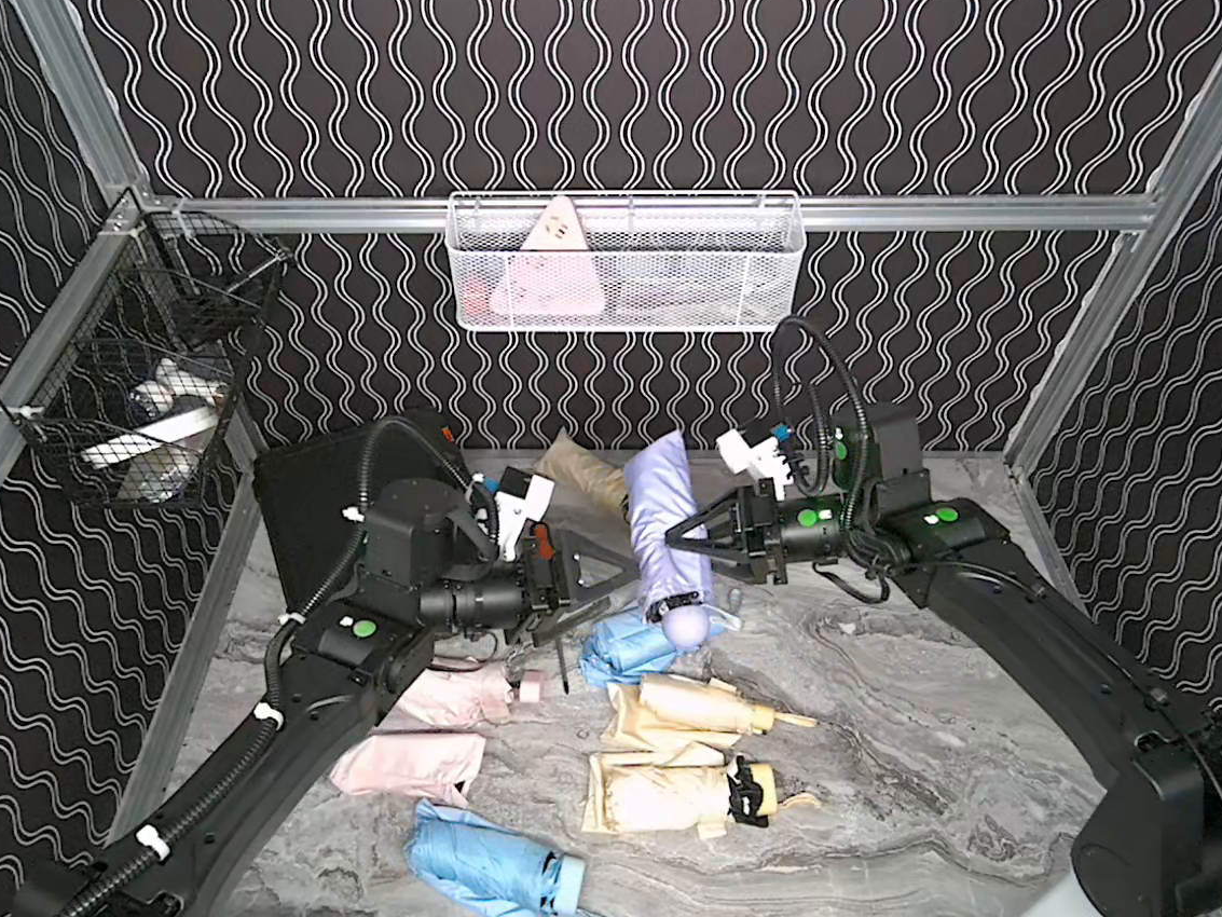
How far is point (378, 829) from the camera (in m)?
0.876
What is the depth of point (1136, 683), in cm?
48.5
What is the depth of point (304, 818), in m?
0.885
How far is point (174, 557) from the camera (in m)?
1.049
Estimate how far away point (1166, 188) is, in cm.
92.1
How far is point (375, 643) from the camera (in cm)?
56.3
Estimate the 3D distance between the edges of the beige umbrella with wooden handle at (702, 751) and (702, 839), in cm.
9.3
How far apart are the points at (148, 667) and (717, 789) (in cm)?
70.3
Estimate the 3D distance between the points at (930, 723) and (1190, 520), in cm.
36.8
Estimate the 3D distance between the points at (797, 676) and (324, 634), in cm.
62.5
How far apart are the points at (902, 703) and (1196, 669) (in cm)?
30.8
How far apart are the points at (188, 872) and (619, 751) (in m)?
0.562
